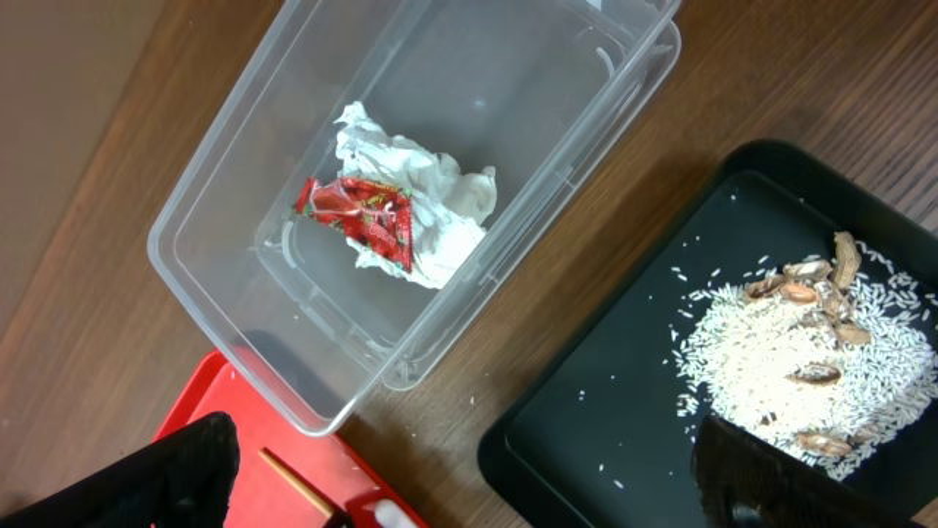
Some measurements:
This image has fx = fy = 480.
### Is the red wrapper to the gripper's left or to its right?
I'm going with left.

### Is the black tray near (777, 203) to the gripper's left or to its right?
I'm going with right.

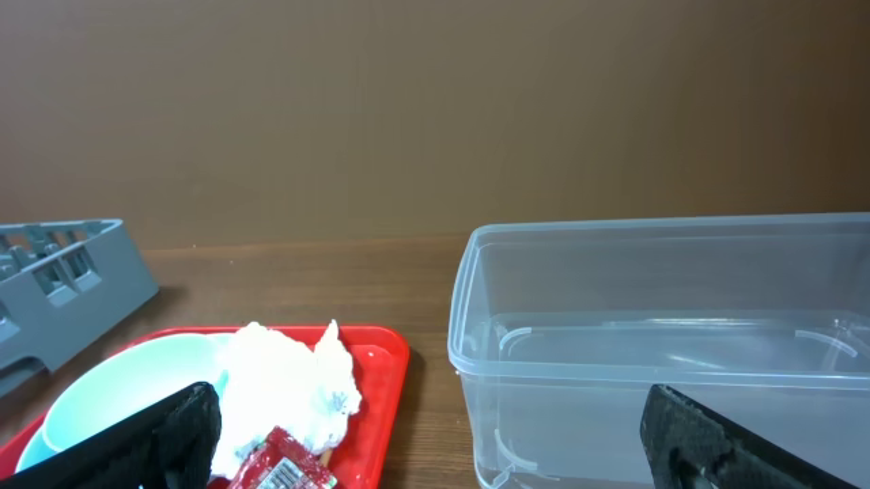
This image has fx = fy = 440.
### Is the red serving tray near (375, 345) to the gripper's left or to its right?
I'm going with left.

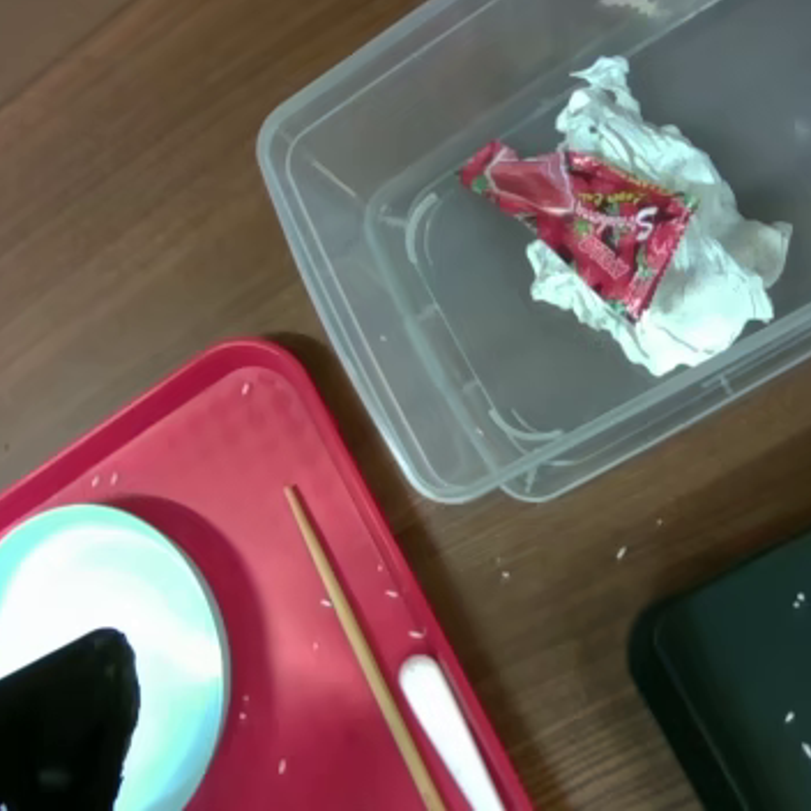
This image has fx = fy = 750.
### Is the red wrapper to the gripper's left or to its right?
I'm going with right.

